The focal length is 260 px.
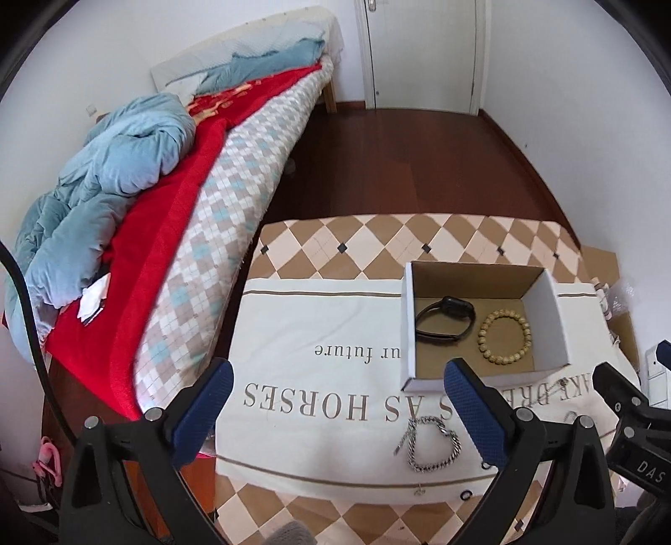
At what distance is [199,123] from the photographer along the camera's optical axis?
76.3 cm

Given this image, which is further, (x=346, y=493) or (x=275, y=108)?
(x=275, y=108)

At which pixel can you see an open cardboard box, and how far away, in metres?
(549, 310), 0.217 metres

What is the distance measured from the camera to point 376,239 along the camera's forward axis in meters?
0.365

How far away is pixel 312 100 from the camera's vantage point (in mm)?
884

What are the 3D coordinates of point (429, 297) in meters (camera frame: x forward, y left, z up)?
(0.301, -0.113, -0.016)

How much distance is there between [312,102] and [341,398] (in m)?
1.087

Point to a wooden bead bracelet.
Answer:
(506,339)

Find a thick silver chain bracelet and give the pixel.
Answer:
(431, 445)

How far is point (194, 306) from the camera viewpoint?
346 mm

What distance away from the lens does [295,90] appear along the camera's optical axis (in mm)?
819

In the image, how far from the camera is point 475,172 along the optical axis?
112.2cm

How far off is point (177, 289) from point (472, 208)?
3.639ft

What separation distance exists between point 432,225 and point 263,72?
1.493 metres

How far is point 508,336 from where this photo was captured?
26.2 cm

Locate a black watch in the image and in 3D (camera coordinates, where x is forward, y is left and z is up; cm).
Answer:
(446, 321), at (28.6, -13.0, -4.4)

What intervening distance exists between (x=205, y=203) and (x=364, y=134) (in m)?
1.325

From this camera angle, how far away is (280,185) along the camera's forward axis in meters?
1.208

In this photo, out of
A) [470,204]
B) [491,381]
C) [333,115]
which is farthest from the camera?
[333,115]

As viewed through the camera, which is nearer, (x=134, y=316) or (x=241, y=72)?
(x=134, y=316)

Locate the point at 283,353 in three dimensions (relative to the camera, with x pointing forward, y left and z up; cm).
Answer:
(29.3, 6.3, -8.2)

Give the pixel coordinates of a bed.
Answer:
(175, 234)
